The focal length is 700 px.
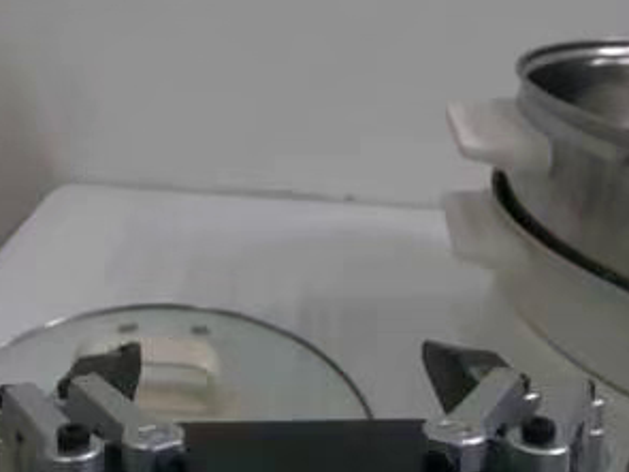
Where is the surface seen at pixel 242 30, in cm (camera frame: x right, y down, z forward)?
(-7.4, -20.4, 68.2)

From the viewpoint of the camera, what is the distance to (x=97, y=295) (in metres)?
0.561

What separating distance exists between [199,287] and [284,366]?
4.99 inches

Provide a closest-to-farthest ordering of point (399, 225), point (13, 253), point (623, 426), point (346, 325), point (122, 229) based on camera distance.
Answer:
point (623, 426)
point (346, 325)
point (13, 253)
point (122, 229)
point (399, 225)

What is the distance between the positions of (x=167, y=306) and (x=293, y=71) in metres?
0.283

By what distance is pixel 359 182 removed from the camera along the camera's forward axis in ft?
2.468

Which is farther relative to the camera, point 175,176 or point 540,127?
point 175,176

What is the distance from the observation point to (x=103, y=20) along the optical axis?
0.676 meters

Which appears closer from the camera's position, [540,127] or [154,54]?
[540,127]

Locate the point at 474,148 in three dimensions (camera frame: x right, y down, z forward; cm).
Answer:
(8.2, -4.6, 37.5)

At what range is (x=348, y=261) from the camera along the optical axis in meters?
0.644

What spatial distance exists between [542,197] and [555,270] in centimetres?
3.8

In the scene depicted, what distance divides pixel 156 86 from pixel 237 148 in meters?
0.106

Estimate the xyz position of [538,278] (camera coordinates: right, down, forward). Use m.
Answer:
(0.116, 0.022, 0.382)

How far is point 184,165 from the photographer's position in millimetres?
745

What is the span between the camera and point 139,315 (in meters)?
0.536

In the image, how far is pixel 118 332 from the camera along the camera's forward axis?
51.6 cm

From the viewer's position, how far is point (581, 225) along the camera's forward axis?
13.86 inches

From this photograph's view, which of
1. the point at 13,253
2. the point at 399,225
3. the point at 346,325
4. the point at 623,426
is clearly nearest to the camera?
the point at 623,426

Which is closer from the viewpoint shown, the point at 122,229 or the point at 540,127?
the point at 540,127

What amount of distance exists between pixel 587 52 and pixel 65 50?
0.490m

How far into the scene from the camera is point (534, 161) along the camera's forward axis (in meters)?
0.369
